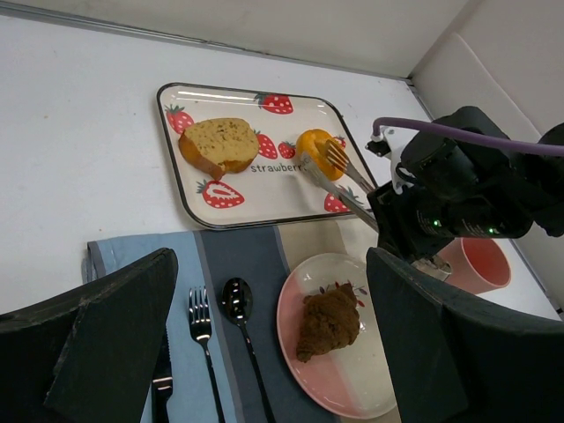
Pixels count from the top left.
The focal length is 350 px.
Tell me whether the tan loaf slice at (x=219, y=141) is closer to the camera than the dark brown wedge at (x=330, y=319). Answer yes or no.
No.

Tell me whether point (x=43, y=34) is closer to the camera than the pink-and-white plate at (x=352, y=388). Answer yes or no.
No.

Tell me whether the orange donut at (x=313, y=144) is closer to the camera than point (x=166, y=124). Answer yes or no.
No.

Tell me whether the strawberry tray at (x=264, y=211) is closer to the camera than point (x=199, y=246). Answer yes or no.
No.

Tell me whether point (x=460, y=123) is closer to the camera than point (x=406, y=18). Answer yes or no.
Yes.

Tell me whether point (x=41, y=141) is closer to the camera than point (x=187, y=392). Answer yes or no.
No.

